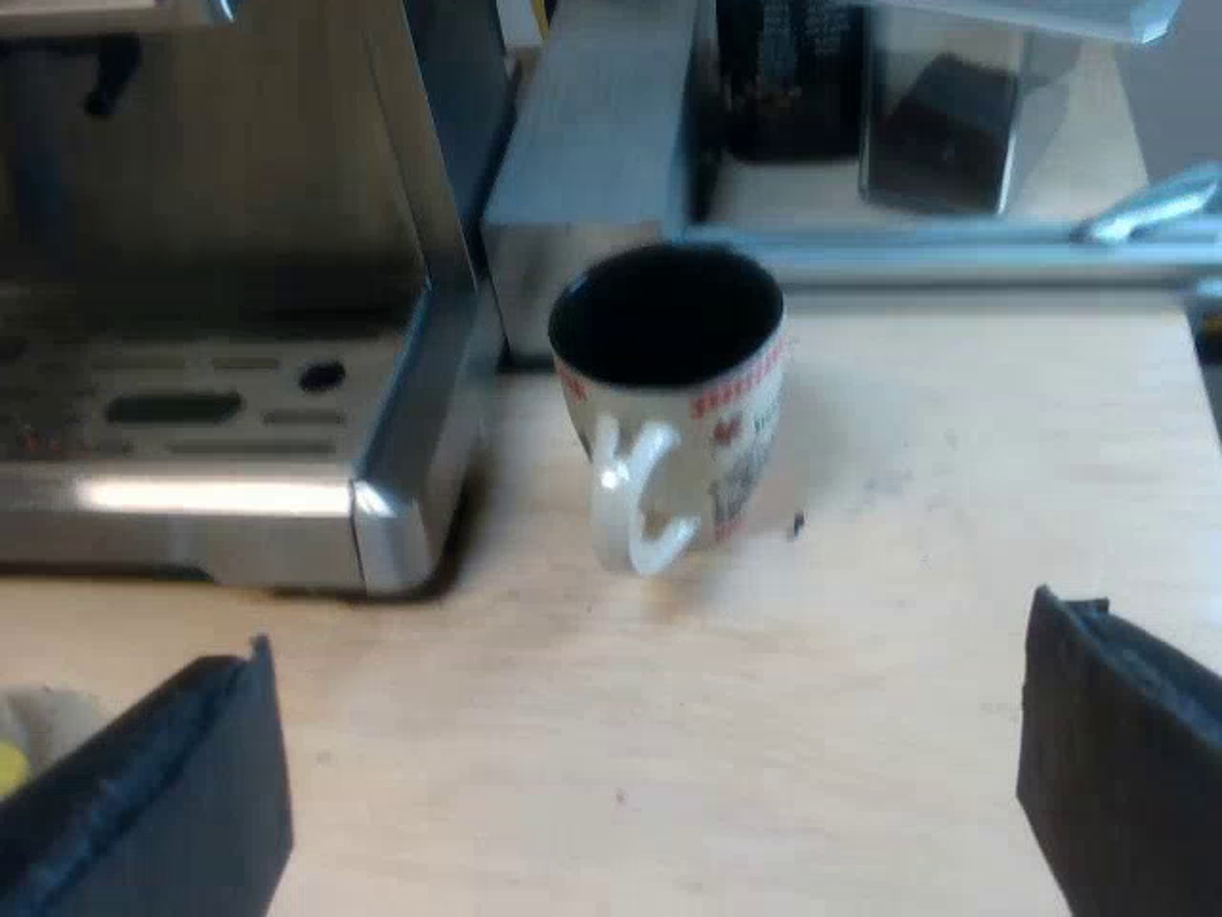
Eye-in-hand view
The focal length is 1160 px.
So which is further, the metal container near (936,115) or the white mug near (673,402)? metal container
